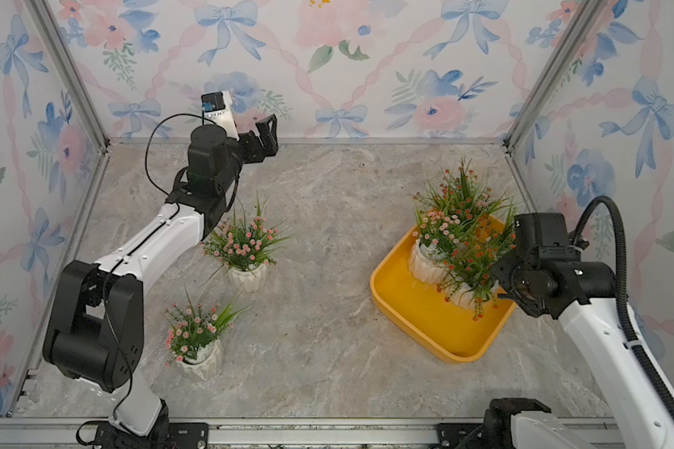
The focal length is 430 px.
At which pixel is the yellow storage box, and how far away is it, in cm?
(435, 320), 82.4 cm
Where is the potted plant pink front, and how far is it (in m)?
(190, 326), 0.746 m
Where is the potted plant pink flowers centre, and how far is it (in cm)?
(242, 245), 84.1 cm
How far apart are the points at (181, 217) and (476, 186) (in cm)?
64.5
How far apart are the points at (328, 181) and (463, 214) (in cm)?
36.5
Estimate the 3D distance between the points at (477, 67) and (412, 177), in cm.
31.8
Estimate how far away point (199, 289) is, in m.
0.95
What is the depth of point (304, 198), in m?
1.11
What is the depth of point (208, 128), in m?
0.68
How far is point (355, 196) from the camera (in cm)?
111.4
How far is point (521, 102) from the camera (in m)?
1.16
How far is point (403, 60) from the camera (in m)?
1.07
